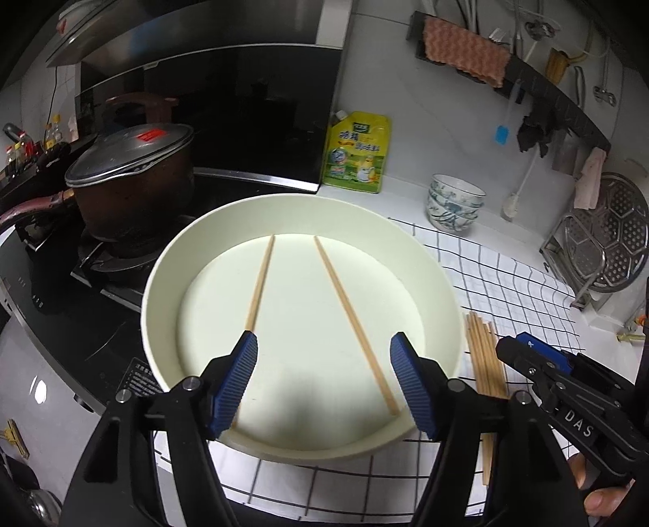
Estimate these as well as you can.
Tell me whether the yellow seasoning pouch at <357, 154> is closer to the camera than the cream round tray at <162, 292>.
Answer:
No
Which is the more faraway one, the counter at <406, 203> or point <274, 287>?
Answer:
The counter at <406, 203> is further.
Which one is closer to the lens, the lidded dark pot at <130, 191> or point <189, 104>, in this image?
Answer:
I'd say the lidded dark pot at <130, 191>.
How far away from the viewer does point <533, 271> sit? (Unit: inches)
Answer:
Roughly 15.4 inches.
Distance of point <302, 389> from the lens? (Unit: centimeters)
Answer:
Somewhere near 19.5 centimeters.
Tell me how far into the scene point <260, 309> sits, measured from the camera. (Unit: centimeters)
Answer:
Its depth is about 24.6 centimeters.
